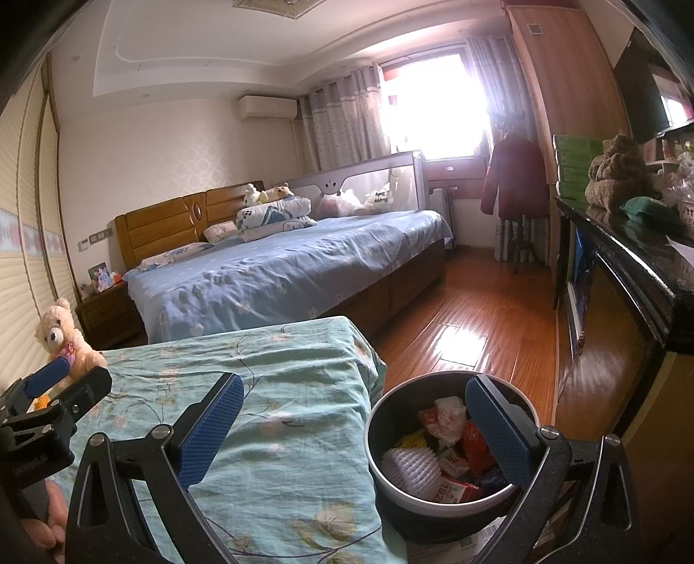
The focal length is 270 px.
What's the distance between the green floral bed near x=278, y=404 and the round dark trash bin near x=451, y=447? Round it.
I get 23 centimeters.
When you look at this photo, can you tell me which of the two, point x=286, y=282 or the round dark trash bin near x=451, y=447, is positioned farther away from the camera that took it?
Farther: point x=286, y=282
Between point x=415, y=322 and point x=286, y=282, how far is it? Round it.
Straight line: 83 centimeters.
Range to point x=295, y=282? Round it.
Somewhere near 82 centimeters.
How far from the camera would you say the green floral bed near x=278, y=404 is? Round it.
31 centimeters or so.
Find the depth of point x=415, y=322. Round it.
Roughly 141 centimeters from the viewpoint.
